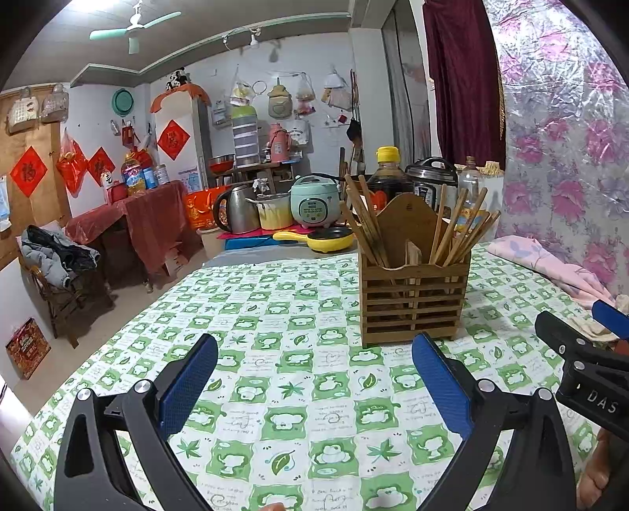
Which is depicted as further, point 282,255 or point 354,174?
point 354,174

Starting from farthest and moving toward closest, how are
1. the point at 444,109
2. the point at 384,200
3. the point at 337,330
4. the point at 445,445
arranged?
the point at 444,109 → the point at 337,330 → the point at 384,200 → the point at 445,445

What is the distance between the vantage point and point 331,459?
166mm

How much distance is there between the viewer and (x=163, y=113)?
1759mm

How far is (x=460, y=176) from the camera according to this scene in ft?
2.201

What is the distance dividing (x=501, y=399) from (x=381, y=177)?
322mm

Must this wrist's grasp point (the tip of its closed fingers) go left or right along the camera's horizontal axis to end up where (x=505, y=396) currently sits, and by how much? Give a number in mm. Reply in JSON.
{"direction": "right", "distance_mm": 59}

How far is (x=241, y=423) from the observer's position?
0.206 metres

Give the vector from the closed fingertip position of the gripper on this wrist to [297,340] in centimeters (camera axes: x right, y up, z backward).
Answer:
(-2.7, -7.0, -21.0)

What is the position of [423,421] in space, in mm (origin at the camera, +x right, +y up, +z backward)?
(108, -155, -189)

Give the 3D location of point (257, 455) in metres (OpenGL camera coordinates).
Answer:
(-0.054, -0.174, -0.169)

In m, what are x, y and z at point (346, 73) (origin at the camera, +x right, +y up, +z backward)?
(0.300, 1.926, -1.809)

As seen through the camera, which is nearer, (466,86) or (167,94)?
(466,86)

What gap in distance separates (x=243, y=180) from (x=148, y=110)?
5.933 feet

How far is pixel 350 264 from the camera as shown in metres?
0.602

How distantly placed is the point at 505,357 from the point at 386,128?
88.45 inches

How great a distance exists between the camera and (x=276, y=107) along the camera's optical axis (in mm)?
1994

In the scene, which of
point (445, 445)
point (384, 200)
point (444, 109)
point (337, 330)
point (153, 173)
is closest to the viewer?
point (445, 445)

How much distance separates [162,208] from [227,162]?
2.334 ft

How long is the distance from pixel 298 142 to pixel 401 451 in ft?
7.904

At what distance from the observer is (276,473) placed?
0.500 feet

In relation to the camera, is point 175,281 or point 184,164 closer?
point 175,281

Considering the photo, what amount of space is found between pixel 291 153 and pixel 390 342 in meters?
2.171

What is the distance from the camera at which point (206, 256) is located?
2.105 meters

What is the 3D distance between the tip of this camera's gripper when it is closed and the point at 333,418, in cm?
14.5

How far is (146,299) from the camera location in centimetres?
150.4

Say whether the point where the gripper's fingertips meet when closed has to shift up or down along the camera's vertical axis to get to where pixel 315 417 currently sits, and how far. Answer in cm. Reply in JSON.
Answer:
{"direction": "down", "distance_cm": 11.8}
